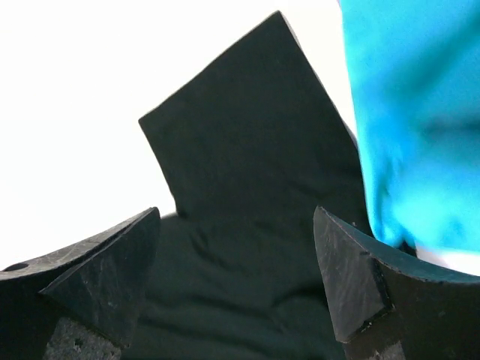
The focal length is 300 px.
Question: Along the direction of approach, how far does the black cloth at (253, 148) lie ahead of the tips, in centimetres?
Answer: 13.7 centimetres.

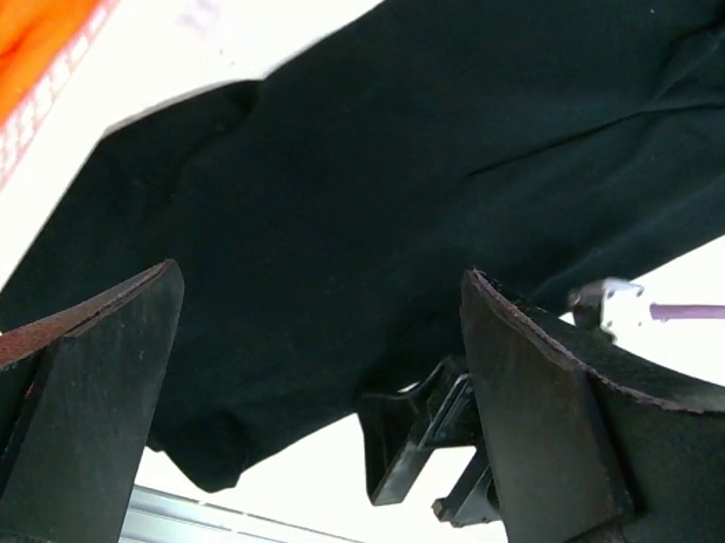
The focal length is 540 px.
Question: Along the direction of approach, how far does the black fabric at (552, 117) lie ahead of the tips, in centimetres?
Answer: 16.2 centimetres.

